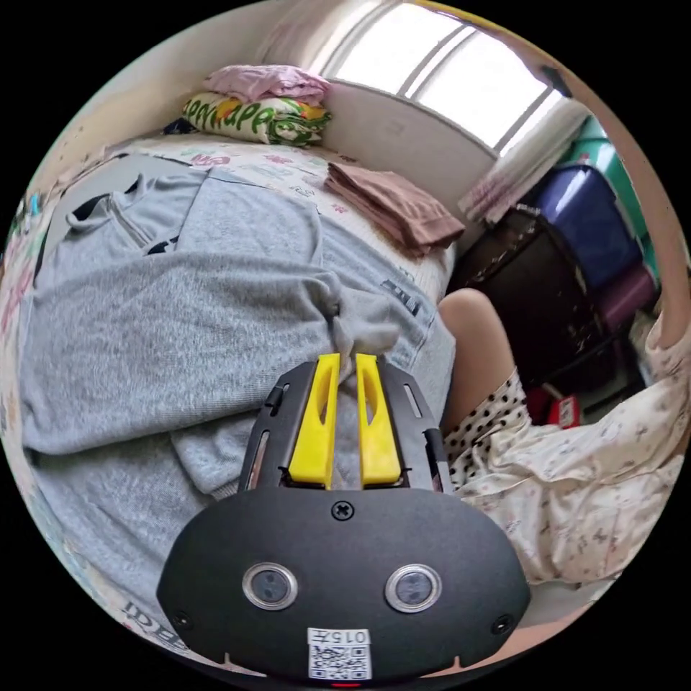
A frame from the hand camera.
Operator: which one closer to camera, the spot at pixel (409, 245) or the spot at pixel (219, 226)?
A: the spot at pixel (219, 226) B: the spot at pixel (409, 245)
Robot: A
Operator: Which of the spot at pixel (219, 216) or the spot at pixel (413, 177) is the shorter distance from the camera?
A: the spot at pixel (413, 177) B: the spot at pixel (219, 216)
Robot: B
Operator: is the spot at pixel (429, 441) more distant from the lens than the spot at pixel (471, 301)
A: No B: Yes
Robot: A
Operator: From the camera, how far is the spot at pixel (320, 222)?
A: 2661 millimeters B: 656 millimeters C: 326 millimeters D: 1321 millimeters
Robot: C
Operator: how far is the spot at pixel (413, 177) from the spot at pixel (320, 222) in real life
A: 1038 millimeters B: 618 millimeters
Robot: A
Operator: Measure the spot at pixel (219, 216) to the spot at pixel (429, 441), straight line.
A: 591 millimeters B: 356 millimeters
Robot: B
